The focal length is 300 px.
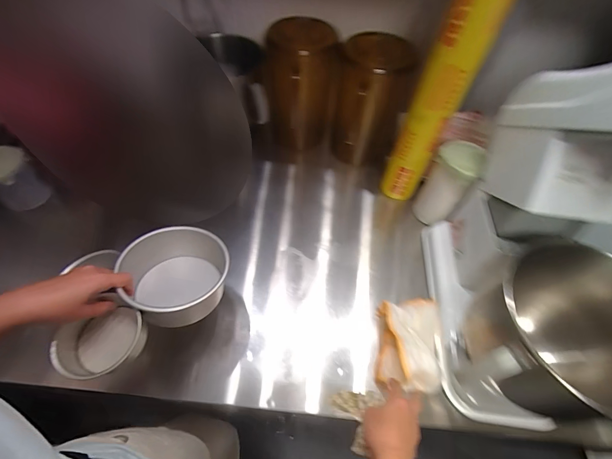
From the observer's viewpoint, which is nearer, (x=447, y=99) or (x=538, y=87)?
(x=538, y=87)

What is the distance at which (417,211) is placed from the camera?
77.6 centimetres

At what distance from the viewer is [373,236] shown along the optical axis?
758 millimetres

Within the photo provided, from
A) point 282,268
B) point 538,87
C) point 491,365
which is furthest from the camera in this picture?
point 282,268

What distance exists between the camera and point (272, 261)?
0.685 metres

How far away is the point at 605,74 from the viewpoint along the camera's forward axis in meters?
0.353

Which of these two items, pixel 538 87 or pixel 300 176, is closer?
pixel 538 87

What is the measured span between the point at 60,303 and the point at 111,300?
0.227 feet

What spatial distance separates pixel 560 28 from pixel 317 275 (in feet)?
2.420

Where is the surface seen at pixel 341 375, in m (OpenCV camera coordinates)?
(0.064, 0.267, 0.556)

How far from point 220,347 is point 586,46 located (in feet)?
3.425

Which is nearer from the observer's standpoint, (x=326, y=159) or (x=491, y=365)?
(x=491, y=365)

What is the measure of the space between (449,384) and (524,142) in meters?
0.425

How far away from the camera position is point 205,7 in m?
0.807

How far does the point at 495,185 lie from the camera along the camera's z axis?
544 mm

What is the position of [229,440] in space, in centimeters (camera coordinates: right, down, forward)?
(-22.0, 60.5, 87.0)

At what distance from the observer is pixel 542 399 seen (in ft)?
1.394

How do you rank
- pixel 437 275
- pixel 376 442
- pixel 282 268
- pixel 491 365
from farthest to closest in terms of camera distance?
pixel 437 275 → pixel 282 268 → pixel 491 365 → pixel 376 442

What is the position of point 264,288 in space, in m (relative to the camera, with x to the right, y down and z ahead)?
(-0.089, 0.126, 0.653)

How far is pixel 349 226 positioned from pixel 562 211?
16.30 inches

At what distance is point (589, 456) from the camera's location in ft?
3.603

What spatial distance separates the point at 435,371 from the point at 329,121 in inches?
24.04

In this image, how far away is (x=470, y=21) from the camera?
1.509ft
